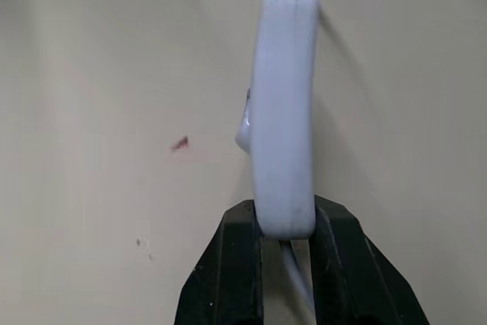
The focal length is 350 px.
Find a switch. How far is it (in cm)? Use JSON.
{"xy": [283, 115], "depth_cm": 8.0}
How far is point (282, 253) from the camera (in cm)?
9.4
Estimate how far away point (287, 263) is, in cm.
9.3
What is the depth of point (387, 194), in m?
0.116
